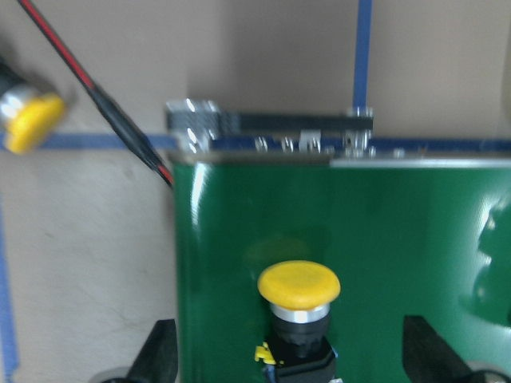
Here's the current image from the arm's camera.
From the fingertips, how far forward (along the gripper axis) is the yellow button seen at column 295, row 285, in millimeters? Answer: 59 mm.
